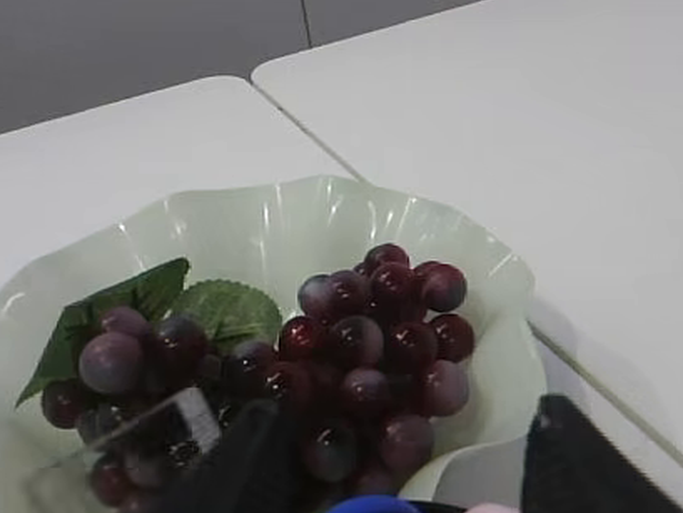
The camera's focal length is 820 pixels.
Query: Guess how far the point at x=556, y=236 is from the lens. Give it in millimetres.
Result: Close to 423 millimetres.
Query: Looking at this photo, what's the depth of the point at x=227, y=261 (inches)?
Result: The camera is 15.3 inches from the point at x=227, y=261.
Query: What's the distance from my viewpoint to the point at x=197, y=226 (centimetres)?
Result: The point at x=197, y=226 sits about 38.7 centimetres away.
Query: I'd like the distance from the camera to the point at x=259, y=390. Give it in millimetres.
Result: Maybe 258 millimetres.
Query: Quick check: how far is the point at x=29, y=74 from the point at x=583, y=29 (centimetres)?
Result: Around 62.7 centimetres, point to point.
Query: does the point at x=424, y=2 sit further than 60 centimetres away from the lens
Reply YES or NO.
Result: YES.
